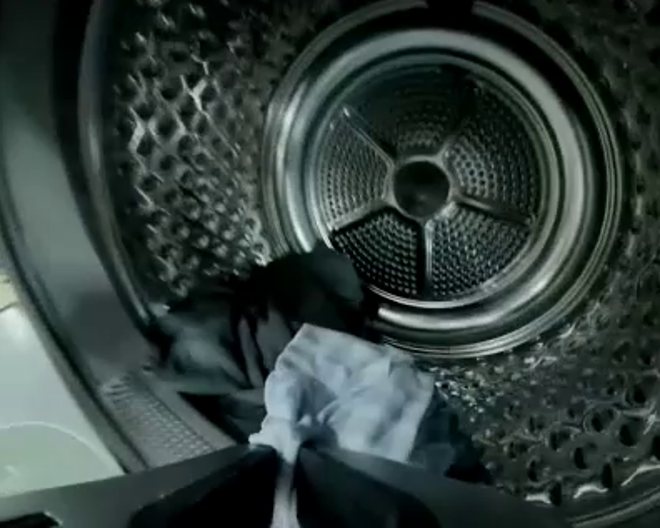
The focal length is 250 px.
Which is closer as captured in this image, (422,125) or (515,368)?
(515,368)

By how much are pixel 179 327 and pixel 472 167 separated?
1.498ft

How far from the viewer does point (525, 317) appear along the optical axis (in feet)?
1.110

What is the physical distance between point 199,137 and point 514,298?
0.529 metres

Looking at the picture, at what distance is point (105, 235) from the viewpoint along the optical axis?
7.94 inches

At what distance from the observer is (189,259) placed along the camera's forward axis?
1.136 feet

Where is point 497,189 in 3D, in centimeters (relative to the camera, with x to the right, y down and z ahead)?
(25.2, -12.1, 35.9)

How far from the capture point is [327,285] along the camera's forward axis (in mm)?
376

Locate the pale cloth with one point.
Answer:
(340, 393)

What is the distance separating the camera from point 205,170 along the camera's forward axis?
14.30 inches

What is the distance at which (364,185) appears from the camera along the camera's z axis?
453mm

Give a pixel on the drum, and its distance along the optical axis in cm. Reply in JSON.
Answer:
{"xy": [424, 184], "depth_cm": 40.8}

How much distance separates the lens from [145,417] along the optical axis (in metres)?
0.148

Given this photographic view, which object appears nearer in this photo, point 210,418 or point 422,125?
point 210,418

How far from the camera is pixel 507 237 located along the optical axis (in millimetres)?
364

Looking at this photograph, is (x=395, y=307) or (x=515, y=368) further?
(x=395, y=307)

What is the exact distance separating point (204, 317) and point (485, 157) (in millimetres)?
449

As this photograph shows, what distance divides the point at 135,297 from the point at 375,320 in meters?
0.400

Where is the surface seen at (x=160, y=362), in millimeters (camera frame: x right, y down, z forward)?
(-161, 88, 192)
